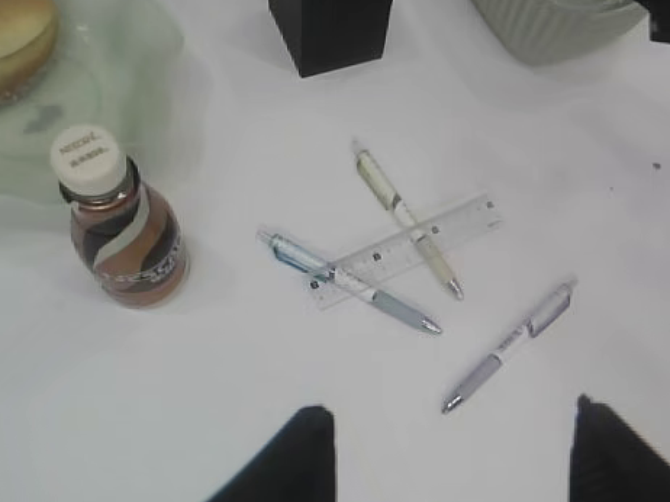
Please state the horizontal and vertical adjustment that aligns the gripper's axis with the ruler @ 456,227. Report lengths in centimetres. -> right 1 cm, down 10 cm
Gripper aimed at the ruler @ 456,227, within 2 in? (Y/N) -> N
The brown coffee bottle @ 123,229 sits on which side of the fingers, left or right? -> left
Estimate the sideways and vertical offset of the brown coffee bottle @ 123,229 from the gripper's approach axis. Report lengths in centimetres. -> left 18 cm, down 5 cm
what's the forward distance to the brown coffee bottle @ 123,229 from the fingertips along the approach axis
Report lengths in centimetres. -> 27 cm
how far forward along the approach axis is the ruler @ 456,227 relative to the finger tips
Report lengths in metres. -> 0.42 m
